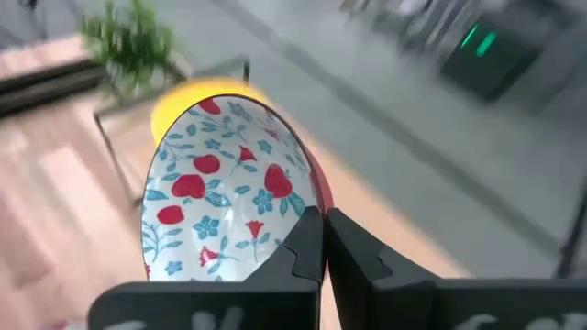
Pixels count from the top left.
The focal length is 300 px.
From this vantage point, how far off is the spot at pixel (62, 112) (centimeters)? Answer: 51.4 cm
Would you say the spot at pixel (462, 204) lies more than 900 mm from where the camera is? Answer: Yes
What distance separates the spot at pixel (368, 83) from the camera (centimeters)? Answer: 236.0 cm
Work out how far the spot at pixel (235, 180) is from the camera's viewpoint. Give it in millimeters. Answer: 172 mm
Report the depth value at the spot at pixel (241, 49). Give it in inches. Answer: 91.5 in
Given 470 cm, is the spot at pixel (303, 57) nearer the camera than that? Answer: Yes
